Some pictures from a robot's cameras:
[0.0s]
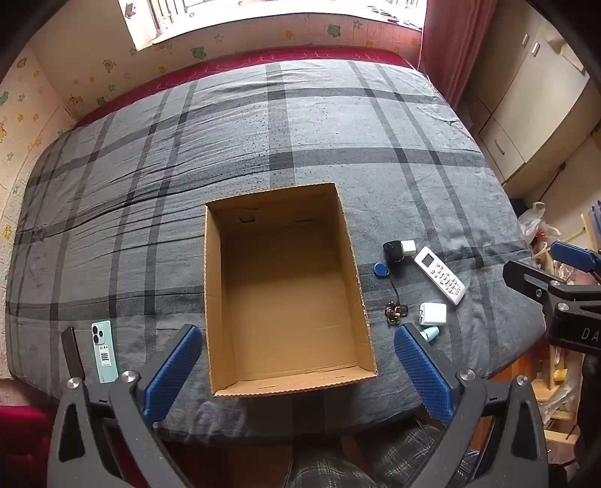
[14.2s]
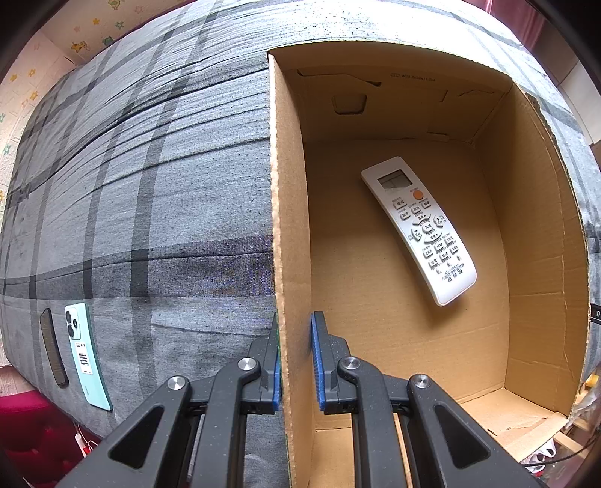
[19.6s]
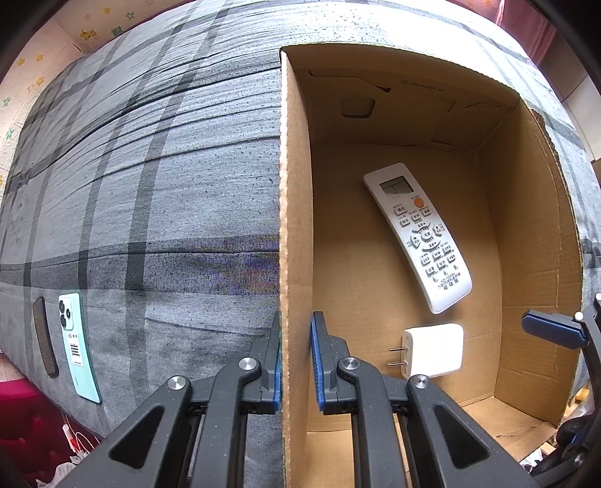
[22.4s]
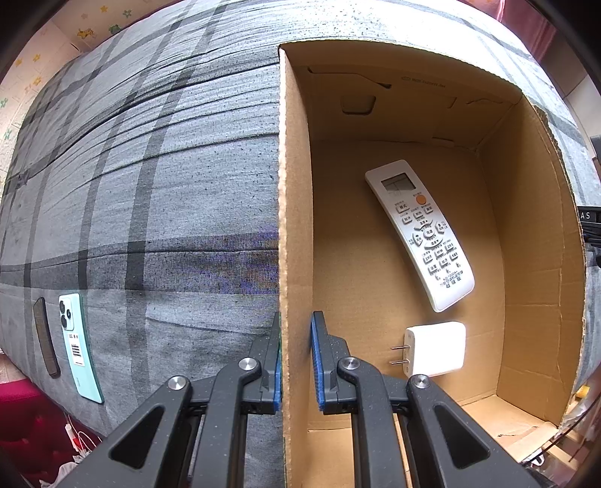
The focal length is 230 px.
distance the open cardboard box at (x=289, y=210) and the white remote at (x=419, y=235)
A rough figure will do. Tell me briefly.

They're about 125 millimeters apart.

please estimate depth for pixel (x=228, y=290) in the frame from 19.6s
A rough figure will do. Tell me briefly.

Roughly 199 millimeters from the viewpoint.

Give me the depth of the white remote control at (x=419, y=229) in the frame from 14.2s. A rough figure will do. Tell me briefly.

Roughly 168 millimeters.

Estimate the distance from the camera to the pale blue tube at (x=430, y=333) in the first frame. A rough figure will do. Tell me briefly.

Approximately 360 millimeters.

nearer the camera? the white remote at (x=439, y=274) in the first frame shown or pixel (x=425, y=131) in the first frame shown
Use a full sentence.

The white remote at (x=439, y=274) in the first frame shown is nearer the lens.

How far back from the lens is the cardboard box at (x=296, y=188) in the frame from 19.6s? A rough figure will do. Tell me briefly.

Close to 101 millimeters.

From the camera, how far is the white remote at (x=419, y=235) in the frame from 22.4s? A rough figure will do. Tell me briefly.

166 millimeters from the camera.

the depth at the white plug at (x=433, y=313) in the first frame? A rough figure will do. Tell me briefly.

Estimated at 374 millimeters.

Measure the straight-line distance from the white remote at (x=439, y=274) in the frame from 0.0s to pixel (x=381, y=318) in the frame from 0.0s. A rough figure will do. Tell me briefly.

Just about 155 millimeters.

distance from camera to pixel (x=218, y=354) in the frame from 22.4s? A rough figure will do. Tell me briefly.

Estimated at 189 millimeters.

